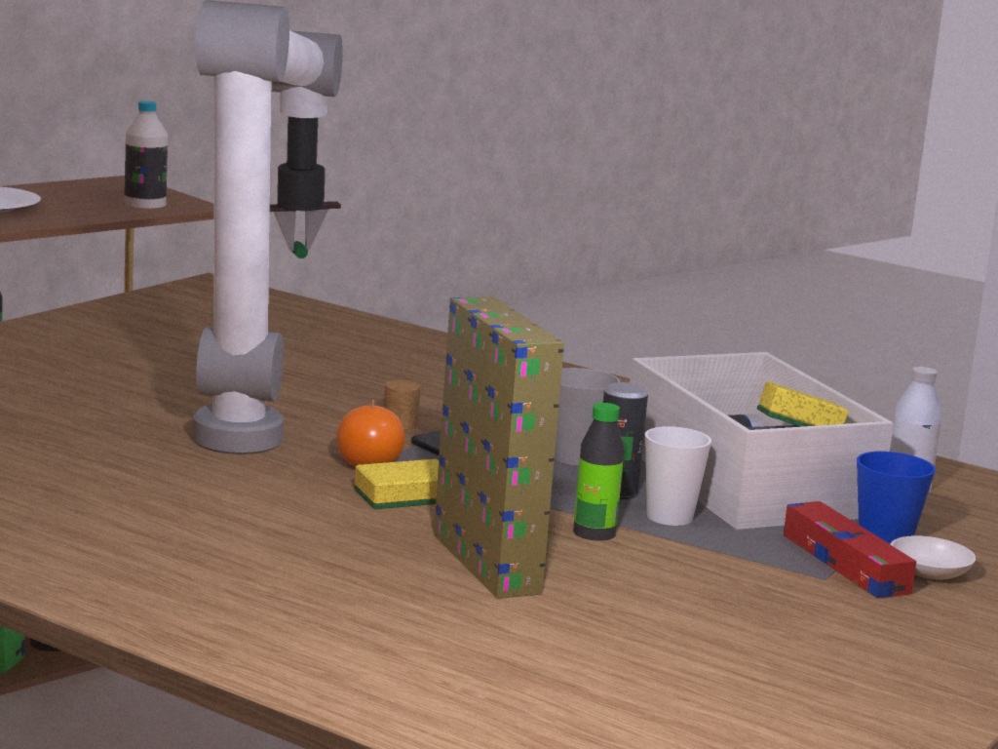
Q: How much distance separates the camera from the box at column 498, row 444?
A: 2.00 m
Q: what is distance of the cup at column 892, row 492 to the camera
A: 2.23 m
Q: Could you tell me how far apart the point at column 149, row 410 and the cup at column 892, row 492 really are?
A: 0.96 m
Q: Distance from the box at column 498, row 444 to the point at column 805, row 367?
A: 3.61 m
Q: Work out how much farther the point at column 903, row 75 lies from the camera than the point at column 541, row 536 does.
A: 5.05 m
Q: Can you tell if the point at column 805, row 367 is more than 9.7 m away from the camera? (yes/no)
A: no
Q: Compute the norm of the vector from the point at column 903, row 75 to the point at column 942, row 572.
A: 5.20 m
